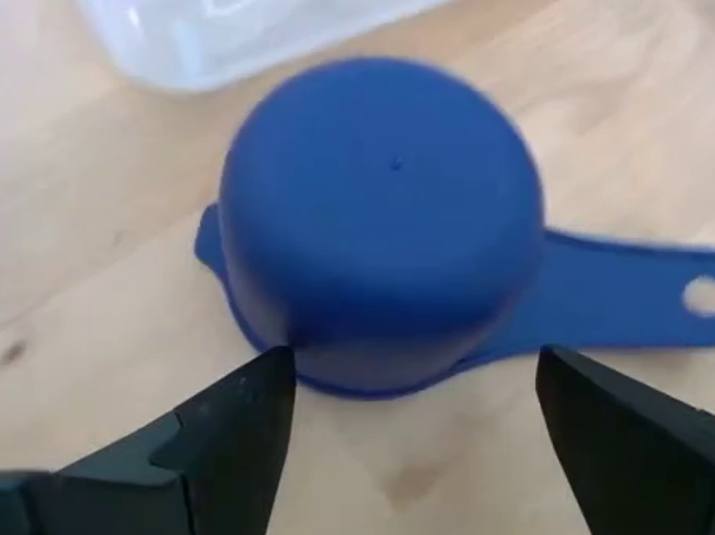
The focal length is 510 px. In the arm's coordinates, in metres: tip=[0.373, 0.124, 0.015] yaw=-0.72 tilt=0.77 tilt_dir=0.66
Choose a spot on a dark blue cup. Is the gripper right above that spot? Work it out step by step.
Dark blue cup: pixel (389, 205)
Spot straight below the gripper: (410, 381)
Error right in the image: about -0.010 m
Error up in the image: about 0.027 m
Image right, in the arm's axes = (cos(yaw), sin(yaw)) = (cos(-0.72), sin(-0.72)) = (0.752, -0.659)
Image up, in the arm's axes = (-sin(yaw), cos(yaw)) = (0.659, 0.752)
Move = error right * image right + error up * image up = -0.010 * (0.752, -0.659) + 0.027 * (0.659, 0.752) = (0.010, 0.027) m
New position = tip + move = (0.373, 0.124) + (0.010, 0.027) = (0.383, 0.151) m
Distance to move = sqrt(0.010^2 + 0.027^2) = 0.029 m
Lined up (within 0.02 m)? 0.029 >= 0.02, so no
